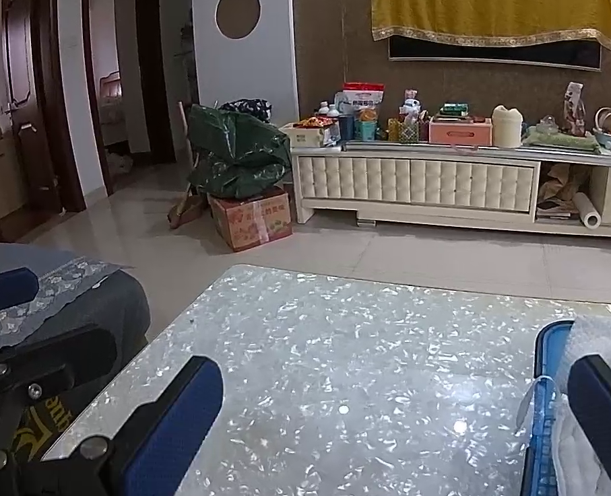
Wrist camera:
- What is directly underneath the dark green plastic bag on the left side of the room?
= It is a reddish-brown cardboard box sealed with tape.
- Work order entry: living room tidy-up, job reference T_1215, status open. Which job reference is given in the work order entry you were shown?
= The job reference is T_1215.
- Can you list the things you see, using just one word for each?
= Table, basket, cabinet, television, cloth, bag, carton, door, sofa, bottles
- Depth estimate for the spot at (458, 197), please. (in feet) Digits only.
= 5.5
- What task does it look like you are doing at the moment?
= Unclear; perhaps handling items in the blue basket
